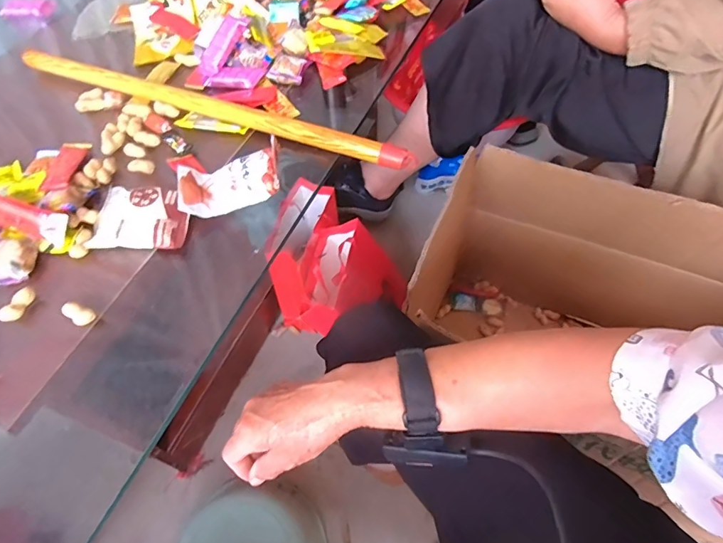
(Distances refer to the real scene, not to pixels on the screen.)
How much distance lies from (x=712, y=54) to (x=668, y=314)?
0.473m

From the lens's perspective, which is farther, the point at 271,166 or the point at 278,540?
the point at 278,540

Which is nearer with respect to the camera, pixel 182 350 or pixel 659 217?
pixel 659 217

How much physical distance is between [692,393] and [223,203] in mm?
445

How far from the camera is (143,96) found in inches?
24.13

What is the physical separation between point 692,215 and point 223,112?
0.646 m

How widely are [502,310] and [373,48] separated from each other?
57.0cm

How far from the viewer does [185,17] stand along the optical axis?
712mm

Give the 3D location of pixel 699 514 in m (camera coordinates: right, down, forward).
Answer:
(0.195, 0.140, 0.255)

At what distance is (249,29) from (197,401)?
611mm

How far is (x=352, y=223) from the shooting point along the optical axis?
80.9 centimetres

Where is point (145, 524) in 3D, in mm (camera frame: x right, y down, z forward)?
(-401, 468, 784)

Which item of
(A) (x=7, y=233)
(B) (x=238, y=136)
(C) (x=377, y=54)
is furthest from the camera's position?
(C) (x=377, y=54)

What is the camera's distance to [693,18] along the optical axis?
1.731ft

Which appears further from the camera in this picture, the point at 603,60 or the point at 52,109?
the point at 52,109

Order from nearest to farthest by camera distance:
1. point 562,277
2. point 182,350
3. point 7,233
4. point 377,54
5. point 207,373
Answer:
point 7,233 < point 377,54 < point 207,373 < point 562,277 < point 182,350

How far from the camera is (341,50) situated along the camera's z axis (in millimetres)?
656

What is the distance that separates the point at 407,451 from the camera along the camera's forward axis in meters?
0.354

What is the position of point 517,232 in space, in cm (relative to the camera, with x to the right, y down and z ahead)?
(29.3, -7.3, 83.4)

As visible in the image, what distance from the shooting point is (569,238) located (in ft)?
2.621

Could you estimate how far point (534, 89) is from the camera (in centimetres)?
68.3

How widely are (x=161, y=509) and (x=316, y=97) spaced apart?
783 millimetres

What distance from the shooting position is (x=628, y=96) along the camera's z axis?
25.36 inches
